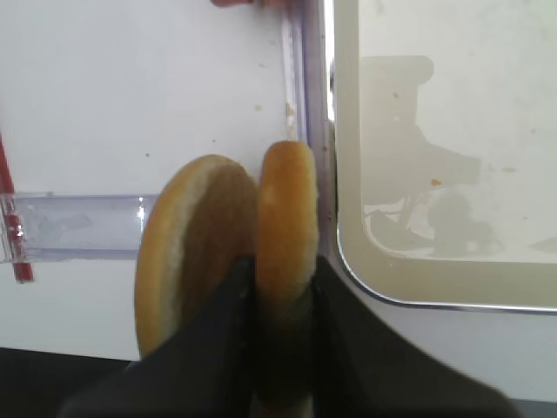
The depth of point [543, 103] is 16.7cm.
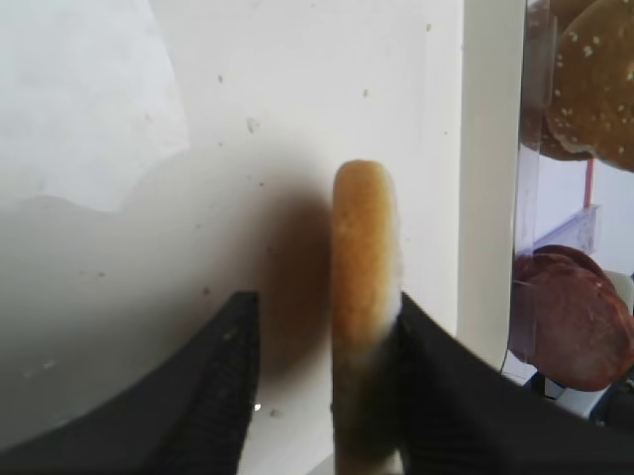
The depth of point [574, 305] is 23.4cm.
